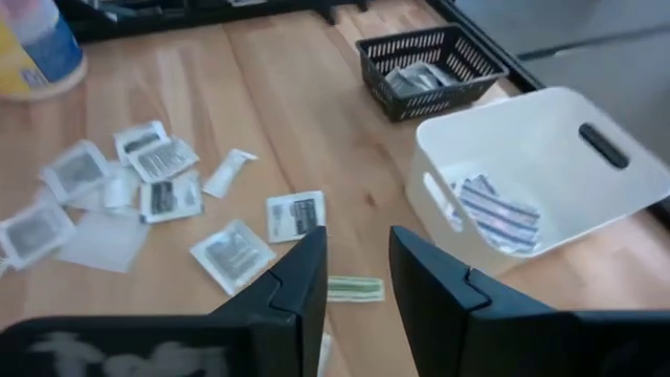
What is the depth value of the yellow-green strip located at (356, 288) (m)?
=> About 0.294 metres from the camera.
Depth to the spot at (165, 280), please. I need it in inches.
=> Roughly 11.3 inches.
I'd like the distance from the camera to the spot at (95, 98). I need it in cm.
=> 40.4 centimetres, roughly.
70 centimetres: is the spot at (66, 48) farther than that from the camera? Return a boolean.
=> false
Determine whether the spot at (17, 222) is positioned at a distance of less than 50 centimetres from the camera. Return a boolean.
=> true
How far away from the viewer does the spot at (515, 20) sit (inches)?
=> About 88.6 inches.
